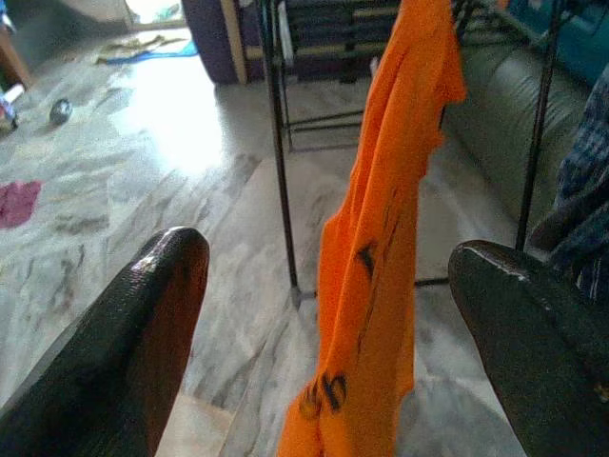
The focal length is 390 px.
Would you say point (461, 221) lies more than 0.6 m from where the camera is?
Yep.
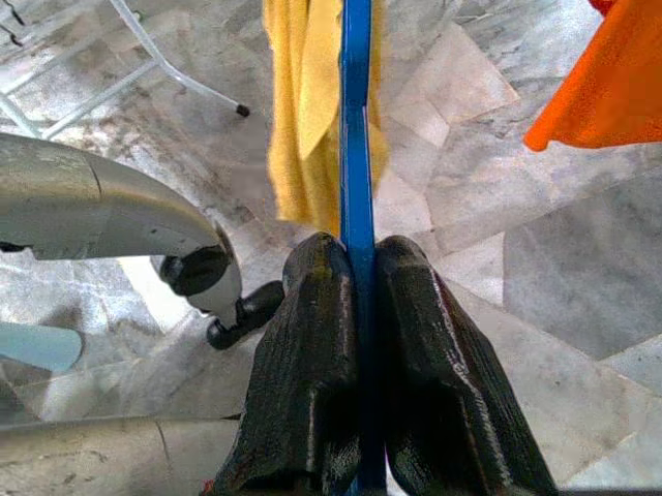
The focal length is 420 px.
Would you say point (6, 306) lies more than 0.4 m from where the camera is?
Yep.
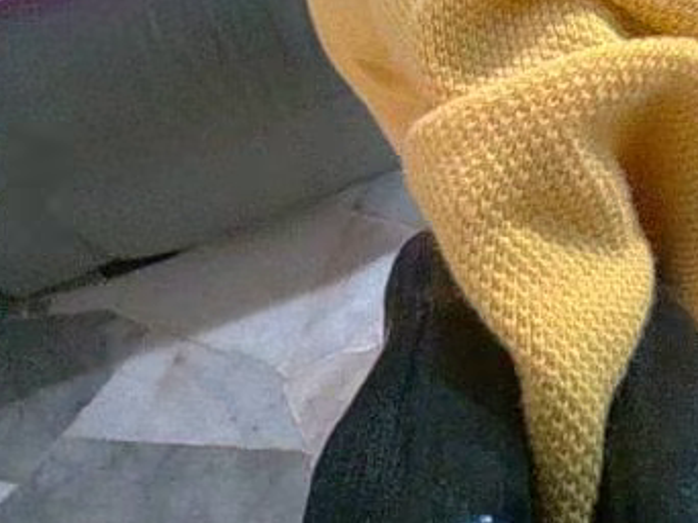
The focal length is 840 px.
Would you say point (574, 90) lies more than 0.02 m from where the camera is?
Yep.
